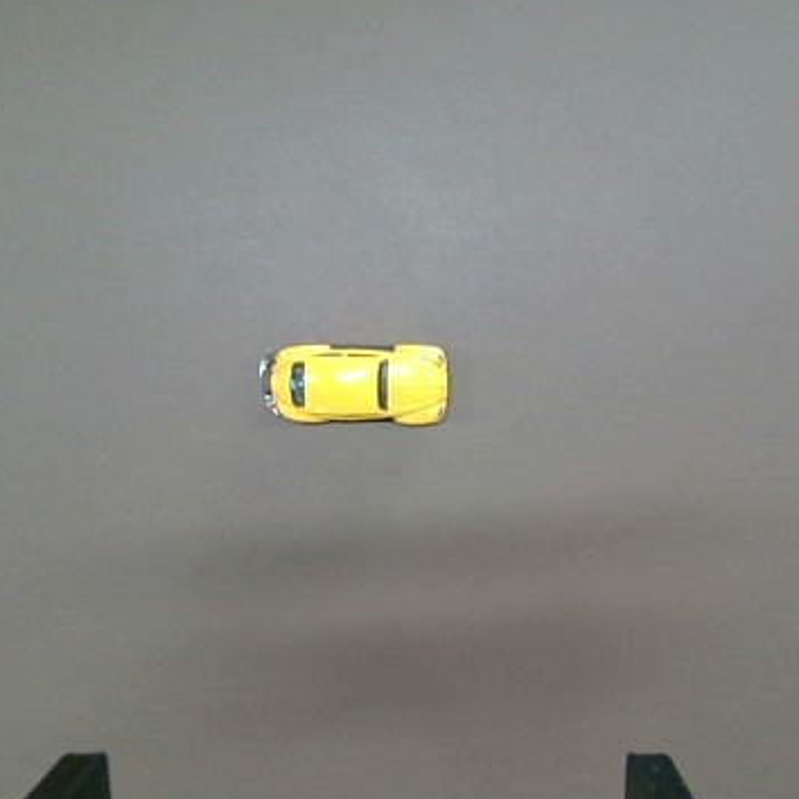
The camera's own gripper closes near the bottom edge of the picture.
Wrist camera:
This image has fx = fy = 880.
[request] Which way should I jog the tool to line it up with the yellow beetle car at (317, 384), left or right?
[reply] left
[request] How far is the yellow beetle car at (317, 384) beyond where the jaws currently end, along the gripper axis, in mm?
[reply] 352
